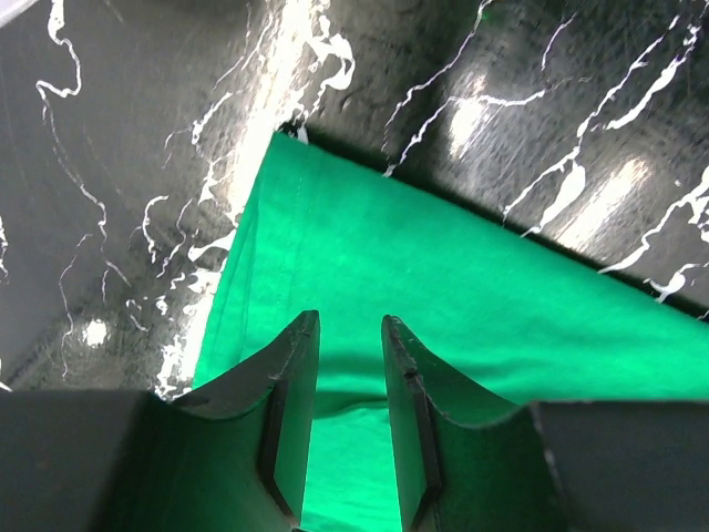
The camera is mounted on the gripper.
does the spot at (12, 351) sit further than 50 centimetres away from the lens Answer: no
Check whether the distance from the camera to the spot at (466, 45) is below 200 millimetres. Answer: yes
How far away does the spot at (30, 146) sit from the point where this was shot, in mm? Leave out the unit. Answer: 185
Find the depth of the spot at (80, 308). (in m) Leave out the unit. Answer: 0.240
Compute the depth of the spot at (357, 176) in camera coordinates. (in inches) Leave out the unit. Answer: 6.6
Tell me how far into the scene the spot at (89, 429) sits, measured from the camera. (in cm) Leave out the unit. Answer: 3.2
